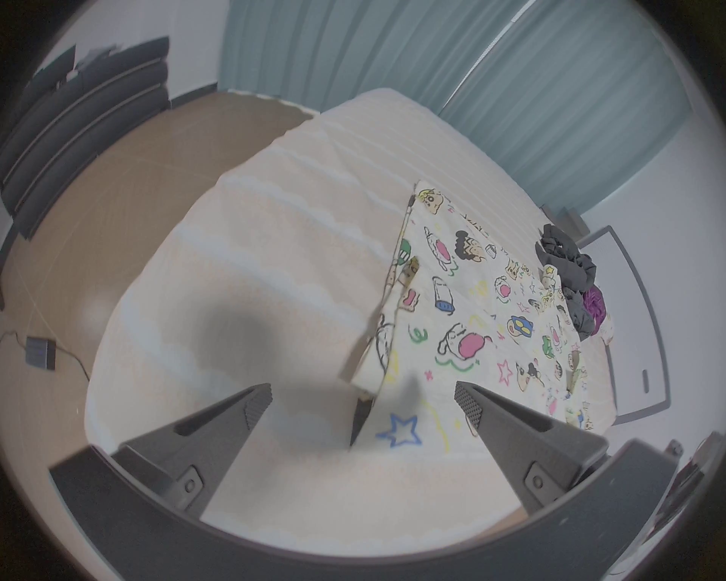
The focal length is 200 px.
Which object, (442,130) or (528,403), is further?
(442,130)

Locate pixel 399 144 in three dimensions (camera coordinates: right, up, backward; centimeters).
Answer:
(7.8, 30.2, -34.5)

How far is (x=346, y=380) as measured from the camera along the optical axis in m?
0.118

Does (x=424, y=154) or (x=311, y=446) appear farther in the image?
(x=424, y=154)

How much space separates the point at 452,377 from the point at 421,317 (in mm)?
52

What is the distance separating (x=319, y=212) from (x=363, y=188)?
0.077 m

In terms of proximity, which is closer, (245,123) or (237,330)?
(237,330)

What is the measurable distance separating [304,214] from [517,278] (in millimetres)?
357

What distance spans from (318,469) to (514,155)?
185.8 cm

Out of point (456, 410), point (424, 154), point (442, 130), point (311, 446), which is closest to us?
point (311, 446)

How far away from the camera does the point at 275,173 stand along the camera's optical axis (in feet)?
0.582

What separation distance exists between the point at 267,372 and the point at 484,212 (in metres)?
0.465

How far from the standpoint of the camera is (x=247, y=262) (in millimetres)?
127

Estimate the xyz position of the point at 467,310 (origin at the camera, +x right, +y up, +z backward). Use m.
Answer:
(0.095, -0.018, -0.164)

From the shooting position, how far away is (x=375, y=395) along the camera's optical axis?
103 mm

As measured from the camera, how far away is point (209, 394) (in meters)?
0.083

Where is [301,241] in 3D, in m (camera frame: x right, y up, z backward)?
(-0.048, 0.039, -0.152)

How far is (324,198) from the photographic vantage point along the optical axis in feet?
0.607

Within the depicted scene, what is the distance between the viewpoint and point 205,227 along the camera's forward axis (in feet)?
0.411

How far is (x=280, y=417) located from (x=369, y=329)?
8.2cm

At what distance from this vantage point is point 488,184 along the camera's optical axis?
1.702ft

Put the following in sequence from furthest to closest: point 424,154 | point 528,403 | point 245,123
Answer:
point 245,123, point 424,154, point 528,403

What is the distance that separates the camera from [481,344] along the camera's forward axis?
0.153 m
